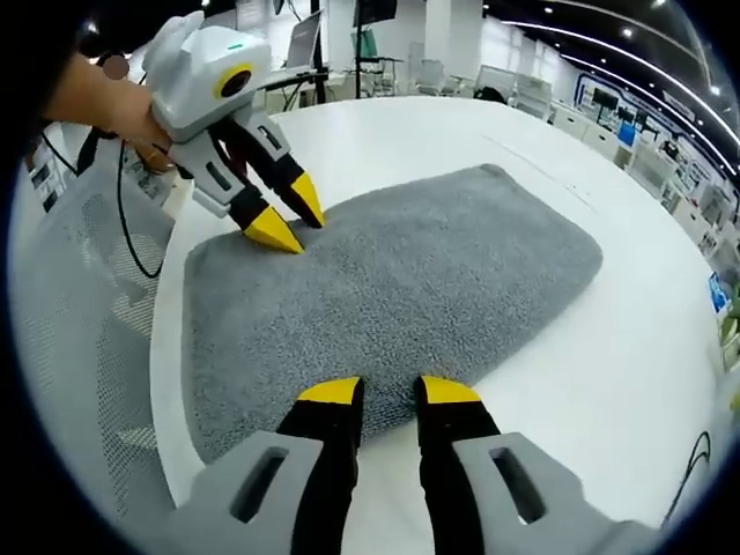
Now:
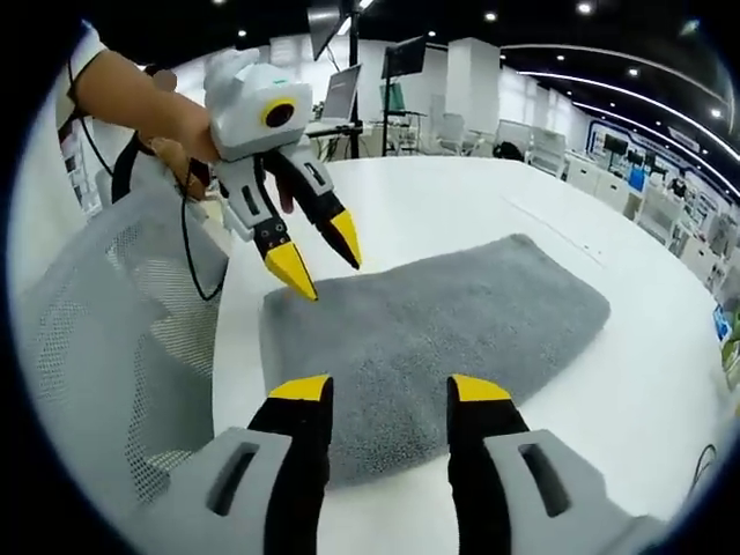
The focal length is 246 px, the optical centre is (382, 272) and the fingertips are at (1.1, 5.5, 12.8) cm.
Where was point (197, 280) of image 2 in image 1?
[137, 258]
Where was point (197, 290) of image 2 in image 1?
[139, 268]
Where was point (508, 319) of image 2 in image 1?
[469, 262]
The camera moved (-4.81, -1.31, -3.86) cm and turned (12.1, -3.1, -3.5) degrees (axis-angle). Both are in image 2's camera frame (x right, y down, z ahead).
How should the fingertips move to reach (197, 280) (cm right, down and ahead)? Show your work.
Same point in image 1: (137, 258)
Lens distortion: too large to triangulate
Estimated depth ≈ 23.7 cm
Right of the camera ≈ -22.6 cm
Down from the camera ≈ 1.0 cm
From the fingertips = (right, down, depth) - fingertips = (-22.6, 1.0, 23.7) - (1.1, 5.5, 12.8) = (-23.7, -4.5, 10.9) cm
Between the fingers? no
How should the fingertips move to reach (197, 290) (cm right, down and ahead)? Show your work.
Same point in image 1: (139, 268)
Lens distortion: too large to triangulate
Estimated depth ≈ 23.2 cm
Right of the camera ≈ -22.2 cm
Down from the camera ≈ 2.2 cm
From the fingertips = (right, down, depth) - fingertips = (-22.2, 2.2, 23.2) - (1.1, 5.5, 12.8) = (-23.3, -3.3, 10.4) cm
Between the fingers? no
